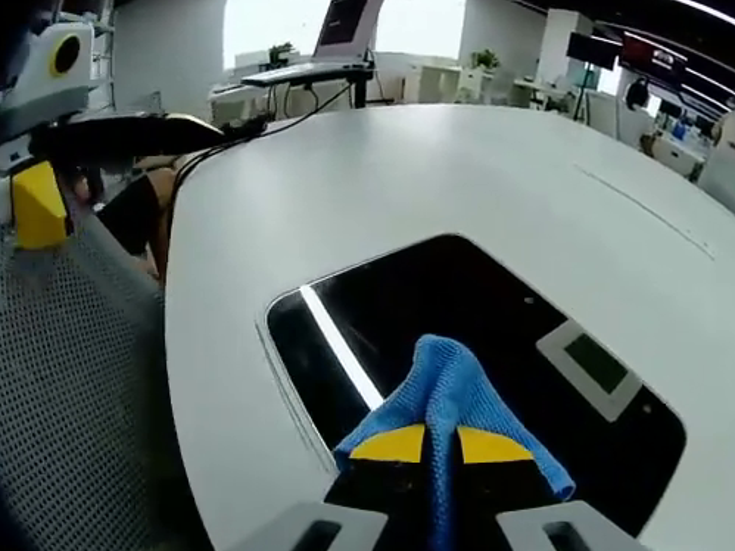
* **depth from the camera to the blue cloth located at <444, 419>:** 0.103 m
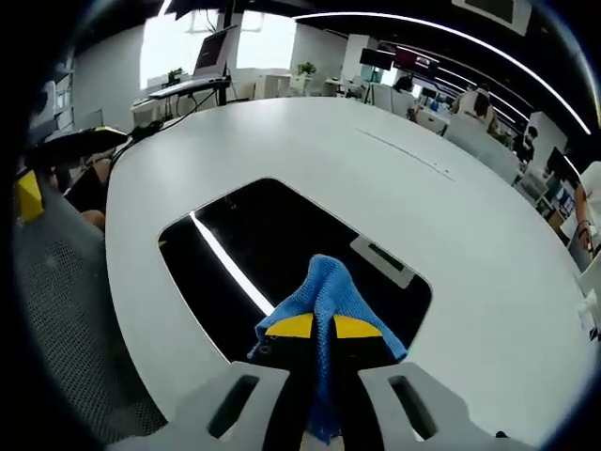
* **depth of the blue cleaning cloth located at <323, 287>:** 0.122 m
